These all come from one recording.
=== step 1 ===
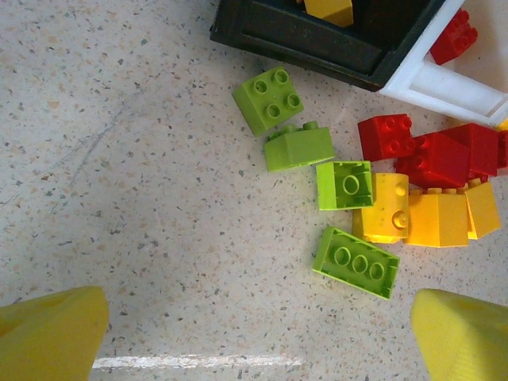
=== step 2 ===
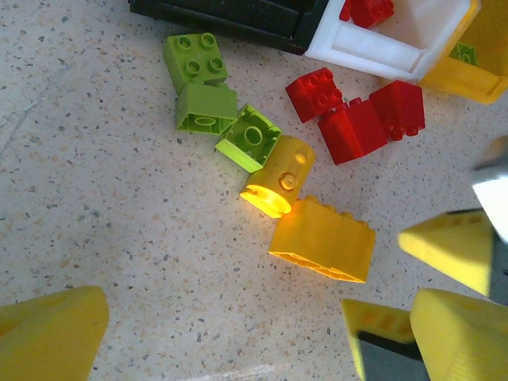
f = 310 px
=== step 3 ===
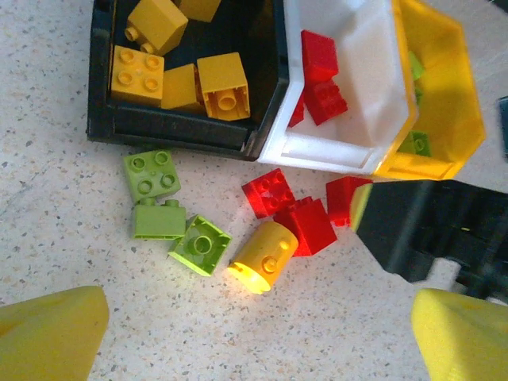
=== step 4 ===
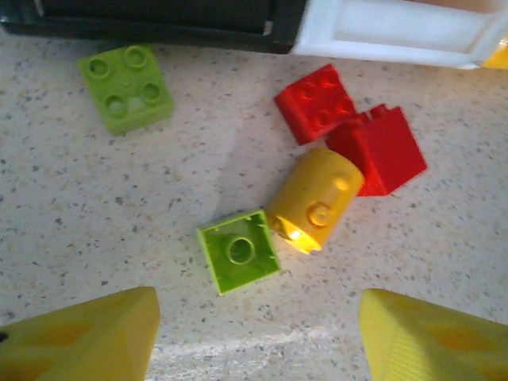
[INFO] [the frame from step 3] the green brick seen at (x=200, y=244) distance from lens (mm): 218
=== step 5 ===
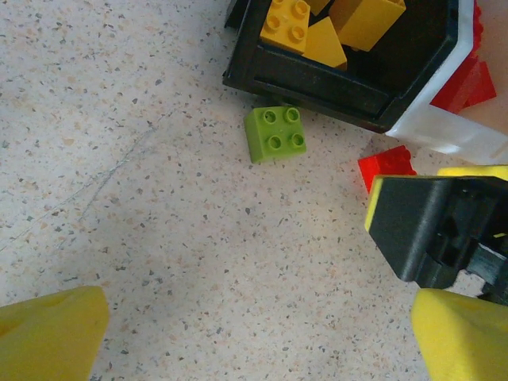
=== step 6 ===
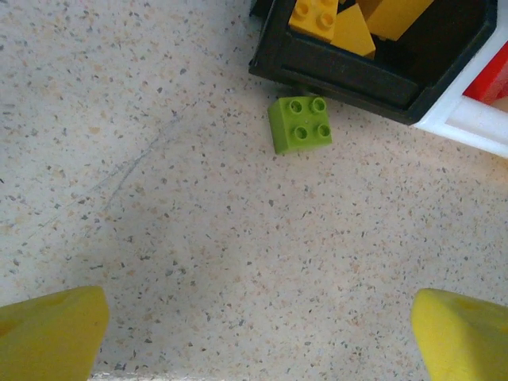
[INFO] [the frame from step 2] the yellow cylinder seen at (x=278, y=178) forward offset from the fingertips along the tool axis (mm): 112
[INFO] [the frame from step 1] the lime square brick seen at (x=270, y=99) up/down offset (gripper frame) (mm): 36 up
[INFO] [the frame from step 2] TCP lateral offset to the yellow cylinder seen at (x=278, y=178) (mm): 12 to the right
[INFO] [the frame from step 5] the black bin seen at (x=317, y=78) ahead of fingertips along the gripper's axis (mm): 127
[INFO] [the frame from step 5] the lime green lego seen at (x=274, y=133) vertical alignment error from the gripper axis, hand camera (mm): 17 up
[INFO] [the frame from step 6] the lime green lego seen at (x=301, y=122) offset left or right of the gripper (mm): 25 to the right
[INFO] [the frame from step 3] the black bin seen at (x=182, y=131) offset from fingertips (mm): 52 to the left; 13 up; 138 forward
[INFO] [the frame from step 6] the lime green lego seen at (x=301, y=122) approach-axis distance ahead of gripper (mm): 119
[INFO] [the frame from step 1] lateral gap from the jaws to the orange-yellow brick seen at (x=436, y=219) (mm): 127 to the right
